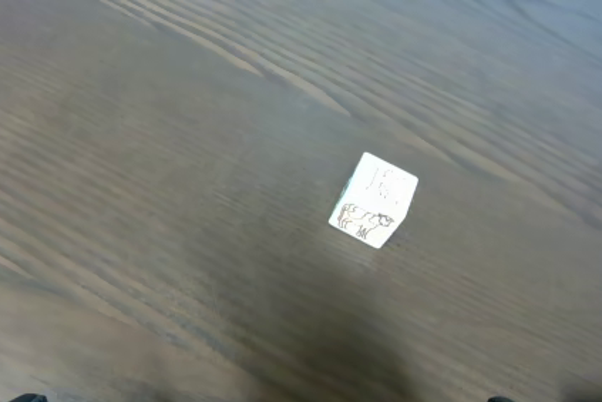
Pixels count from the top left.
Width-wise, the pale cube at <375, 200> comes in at 0.031 m.
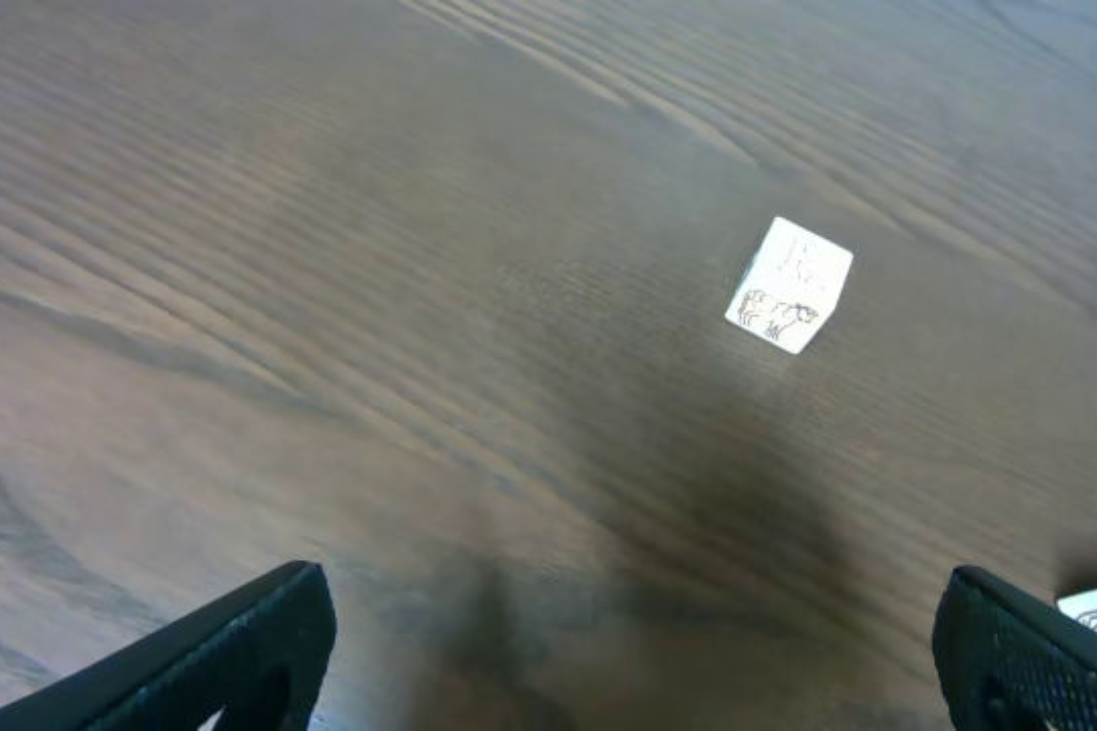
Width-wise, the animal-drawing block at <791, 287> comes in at 0.031 m.
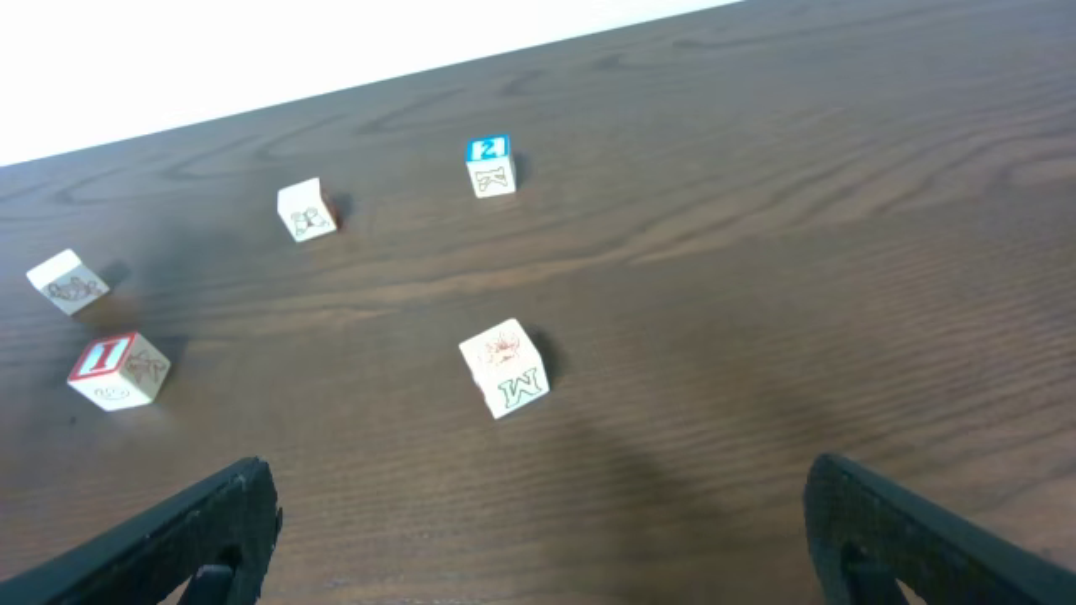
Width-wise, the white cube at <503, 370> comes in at 0.032 m.
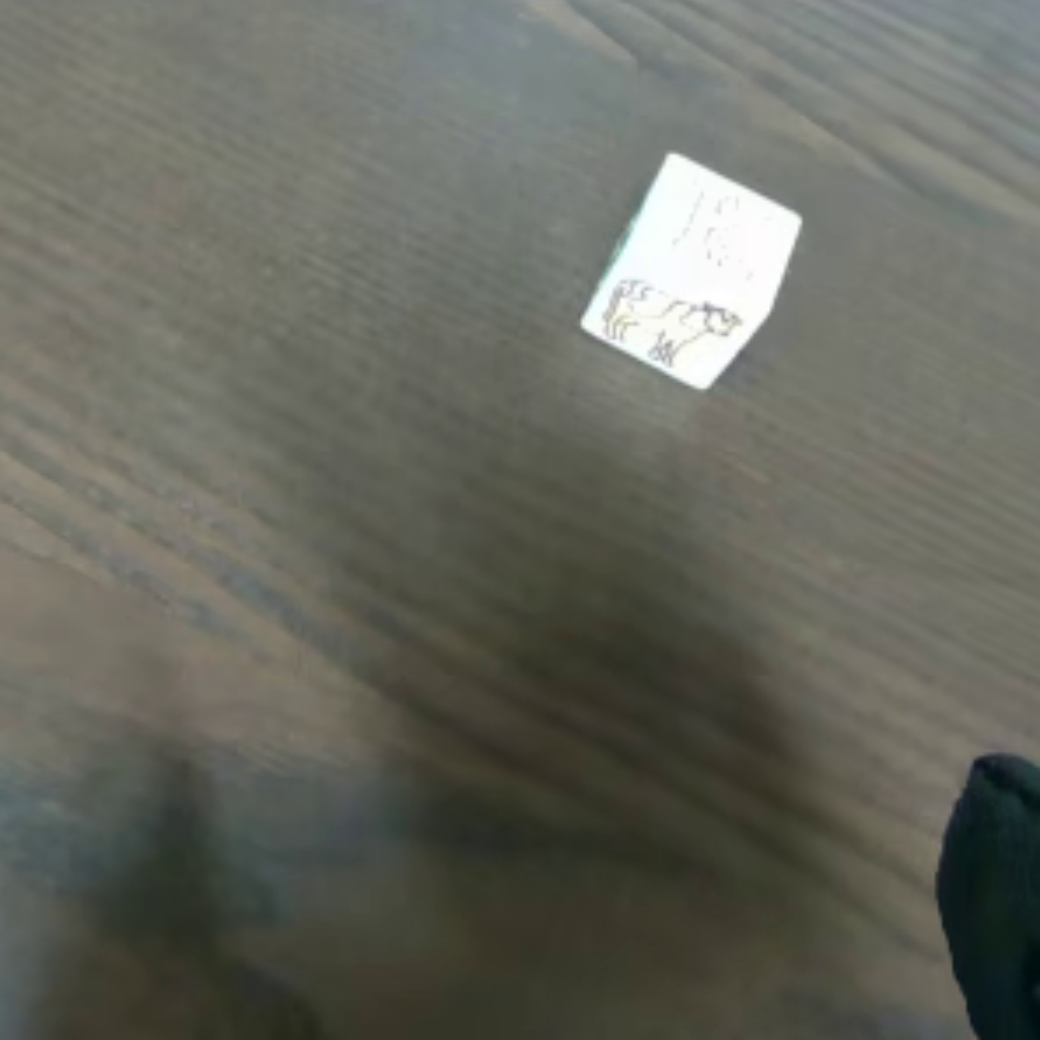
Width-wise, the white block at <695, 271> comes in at 0.031 m.
